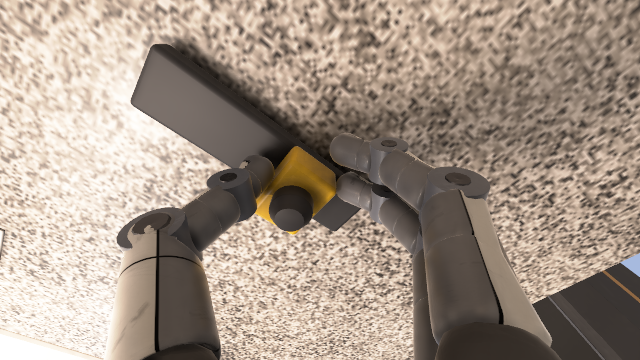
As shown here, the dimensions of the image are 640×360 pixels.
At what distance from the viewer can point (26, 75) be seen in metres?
0.128

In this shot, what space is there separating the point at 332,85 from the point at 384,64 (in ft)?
0.094

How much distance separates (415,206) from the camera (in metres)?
0.084

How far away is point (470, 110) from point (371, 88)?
0.058 metres

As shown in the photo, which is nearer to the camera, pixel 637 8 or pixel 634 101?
pixel 637 8

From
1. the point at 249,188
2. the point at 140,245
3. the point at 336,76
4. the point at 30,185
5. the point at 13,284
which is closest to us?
the point at 140,245

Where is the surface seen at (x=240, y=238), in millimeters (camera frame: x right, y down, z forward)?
(-62, 46, 187)

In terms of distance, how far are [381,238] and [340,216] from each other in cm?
4.9

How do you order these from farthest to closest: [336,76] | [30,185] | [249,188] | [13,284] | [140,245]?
1. [13,284]
2. [30,185]
3. [336,76]
4. [249,188]
5. [140,245]

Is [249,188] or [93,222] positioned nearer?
[249,188]

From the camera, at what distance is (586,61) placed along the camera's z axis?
12.2 cm

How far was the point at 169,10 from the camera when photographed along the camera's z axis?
113mm

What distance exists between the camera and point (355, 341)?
0.262 metres

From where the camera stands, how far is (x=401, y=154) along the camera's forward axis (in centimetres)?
9.2

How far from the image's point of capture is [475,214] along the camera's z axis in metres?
0.062

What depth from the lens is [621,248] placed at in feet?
0.613

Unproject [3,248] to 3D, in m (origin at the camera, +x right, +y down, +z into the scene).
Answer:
(-0.259, 0.056, 0.196)

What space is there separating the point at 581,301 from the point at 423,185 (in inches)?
28.41

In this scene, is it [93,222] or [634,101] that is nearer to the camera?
[634,101]

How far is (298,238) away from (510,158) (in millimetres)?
153

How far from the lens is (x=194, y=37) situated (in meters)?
0.119

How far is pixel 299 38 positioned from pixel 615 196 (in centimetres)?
23.1

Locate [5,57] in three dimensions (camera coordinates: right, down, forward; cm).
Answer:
(-16.4, -6.4, 12.4)
